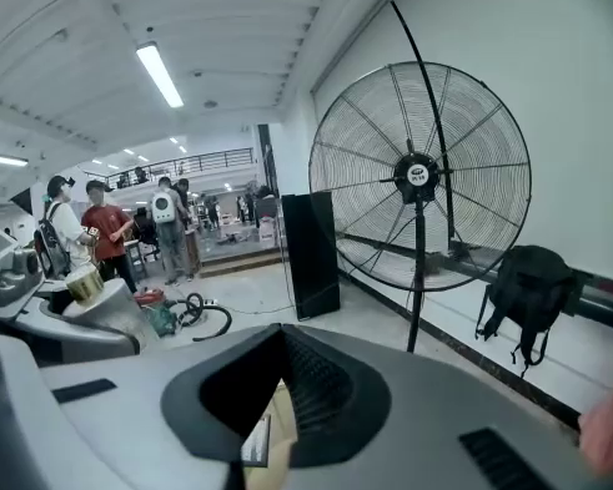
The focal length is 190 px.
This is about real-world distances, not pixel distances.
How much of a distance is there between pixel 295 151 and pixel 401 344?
9.941ft

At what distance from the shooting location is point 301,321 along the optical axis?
1.619 metres

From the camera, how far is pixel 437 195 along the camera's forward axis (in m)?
0.579

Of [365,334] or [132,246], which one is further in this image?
[132,246]

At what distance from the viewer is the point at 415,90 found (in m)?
0.459

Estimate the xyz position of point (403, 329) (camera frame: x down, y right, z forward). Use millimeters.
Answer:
(653, 755, 1339)

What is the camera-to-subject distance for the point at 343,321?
1.567 m

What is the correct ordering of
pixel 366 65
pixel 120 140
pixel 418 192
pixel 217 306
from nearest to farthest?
pixel 418 192 → pixel 366 65 → pixel 217 306 → pixel 120 140

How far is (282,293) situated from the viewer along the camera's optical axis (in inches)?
84.55

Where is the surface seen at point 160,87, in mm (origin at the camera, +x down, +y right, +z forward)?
(-1734, -1567, 1316)

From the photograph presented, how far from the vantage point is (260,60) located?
1765 millimetres

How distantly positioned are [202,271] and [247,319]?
1.771 metres

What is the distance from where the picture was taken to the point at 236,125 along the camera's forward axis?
303.5 cm

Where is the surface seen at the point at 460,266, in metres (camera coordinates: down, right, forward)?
(0.076, 0.514, 0.551)

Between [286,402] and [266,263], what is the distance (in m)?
2.724

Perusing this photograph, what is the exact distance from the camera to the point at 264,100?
2.817 meters

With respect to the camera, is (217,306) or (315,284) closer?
(315,284)

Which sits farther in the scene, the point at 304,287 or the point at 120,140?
the point at 120,140

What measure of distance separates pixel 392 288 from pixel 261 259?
225.0 cm

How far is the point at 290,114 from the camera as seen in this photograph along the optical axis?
111.07 inches

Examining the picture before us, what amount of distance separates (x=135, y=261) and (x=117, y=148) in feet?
7.439

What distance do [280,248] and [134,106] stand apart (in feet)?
11.474

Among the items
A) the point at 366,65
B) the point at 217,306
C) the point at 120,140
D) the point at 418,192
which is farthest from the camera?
the point at 120,140
